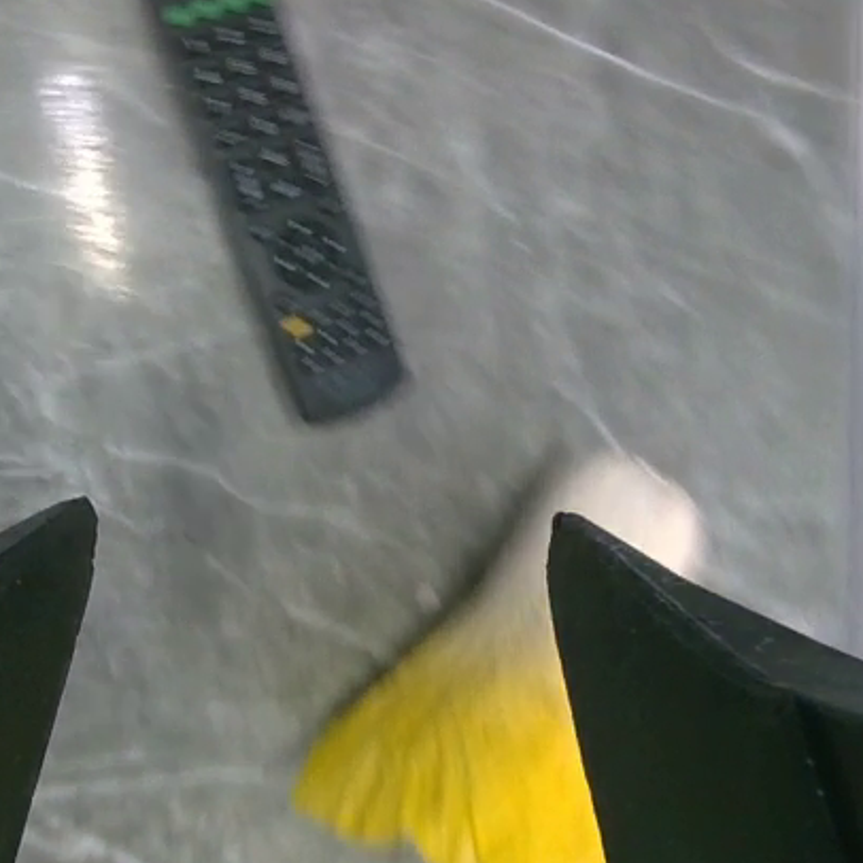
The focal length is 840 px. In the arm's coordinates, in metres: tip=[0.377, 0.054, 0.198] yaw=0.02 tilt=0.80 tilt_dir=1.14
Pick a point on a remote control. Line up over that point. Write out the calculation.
Remote control: pixel (292, 230)
Where the gripper would land: (136, 390)
Error right in the image ~ 0.056 m
Error up in the image ~ 0.061 m
Image right, in the arm's axes = (cos(yaw), sin(yaw)) = (cos(0.02), sin(0.02)) = (1.000, 0.020)
Image up, in the arm's axes = (-sin(yaw), cos(yaw)) = (-0.020, 1.000)
Move = error right * image right + error up * image up = 0.056 * (1.000, 0.020) + 0.061 * (-0.020, 1.000) = (0.055, 0.062) m
New position = tip + move = (0.377, 0.054) + (0.055, 0.062) = (0.432, 0.116) m
Length of the move = sqrt(0.055**2 + 0.062**2) = 0.083 m
Lined up already (within 0.02 m)? 0.083 >= 0.02, so no
